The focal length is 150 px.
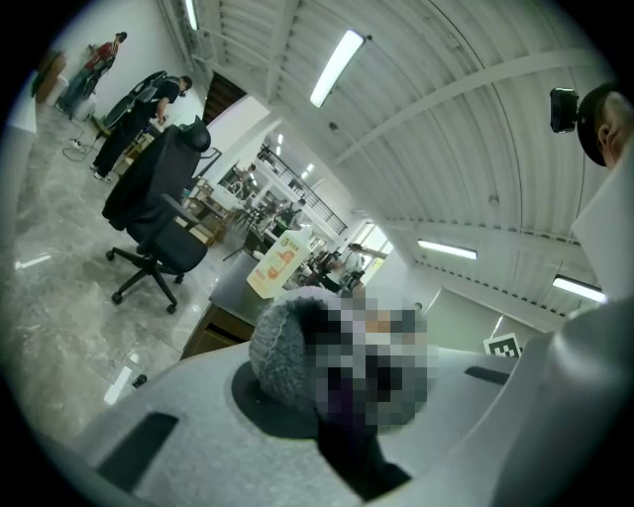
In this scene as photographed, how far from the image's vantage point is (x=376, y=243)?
560.9 cm

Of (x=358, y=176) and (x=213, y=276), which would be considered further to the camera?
(x=358, y=176)

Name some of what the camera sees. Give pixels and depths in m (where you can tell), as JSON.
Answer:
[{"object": "cloth", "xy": [283, 348]}, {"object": "dispenser", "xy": [278, 263], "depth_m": 0.457}]

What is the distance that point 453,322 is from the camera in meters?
2.876

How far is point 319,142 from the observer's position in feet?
8.811

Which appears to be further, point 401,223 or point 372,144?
point 401,223

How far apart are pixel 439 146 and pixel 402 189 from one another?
1160 mm

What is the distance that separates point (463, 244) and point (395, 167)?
190.3 cm

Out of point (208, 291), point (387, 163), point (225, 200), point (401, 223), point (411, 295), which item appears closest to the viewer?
point (208, 291)

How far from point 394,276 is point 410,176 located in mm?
3595

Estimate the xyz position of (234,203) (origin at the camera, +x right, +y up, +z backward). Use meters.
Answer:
(-1.355, 0.773, -2.025)

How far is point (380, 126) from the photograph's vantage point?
4.975ft

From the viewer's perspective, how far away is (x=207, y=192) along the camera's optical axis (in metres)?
1.815

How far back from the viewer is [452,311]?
3040 millimetres

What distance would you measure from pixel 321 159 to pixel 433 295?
4486 mm

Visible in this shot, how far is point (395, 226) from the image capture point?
332.4 centimetres

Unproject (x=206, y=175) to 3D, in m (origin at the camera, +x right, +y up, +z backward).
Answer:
(-2.086, 1.405, -2.101)

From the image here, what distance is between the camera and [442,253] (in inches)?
120.90
